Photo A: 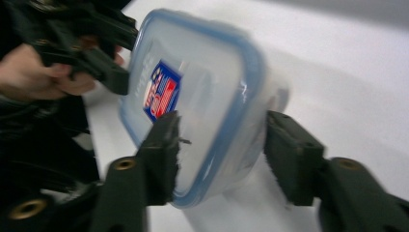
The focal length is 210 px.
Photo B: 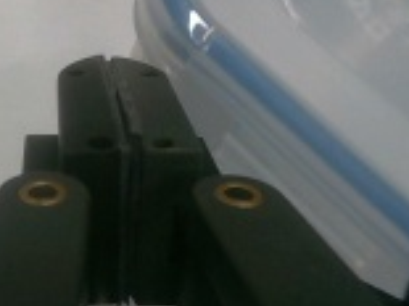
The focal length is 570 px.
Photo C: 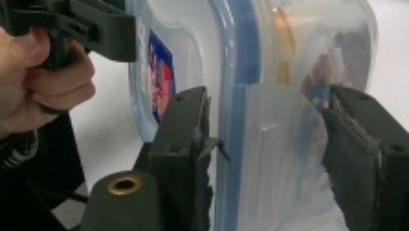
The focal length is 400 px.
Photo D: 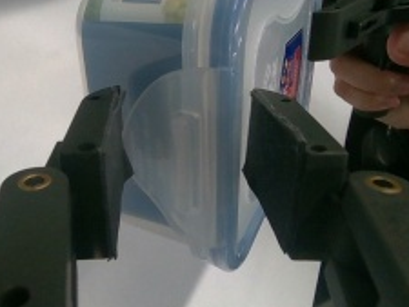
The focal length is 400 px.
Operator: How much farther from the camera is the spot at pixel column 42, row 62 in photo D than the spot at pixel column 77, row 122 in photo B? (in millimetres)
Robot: 115 millimetres
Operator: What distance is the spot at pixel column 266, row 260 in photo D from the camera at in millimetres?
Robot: ~249 millimetres
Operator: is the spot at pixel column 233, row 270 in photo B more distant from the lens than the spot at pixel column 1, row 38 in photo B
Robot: no
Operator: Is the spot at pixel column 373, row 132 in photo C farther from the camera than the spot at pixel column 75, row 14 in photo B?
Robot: no
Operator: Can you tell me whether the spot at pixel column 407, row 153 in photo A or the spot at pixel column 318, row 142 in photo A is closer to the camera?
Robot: the spot at pixel column 318, row 142 in photo A
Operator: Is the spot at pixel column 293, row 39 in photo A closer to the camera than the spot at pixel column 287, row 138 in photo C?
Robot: no
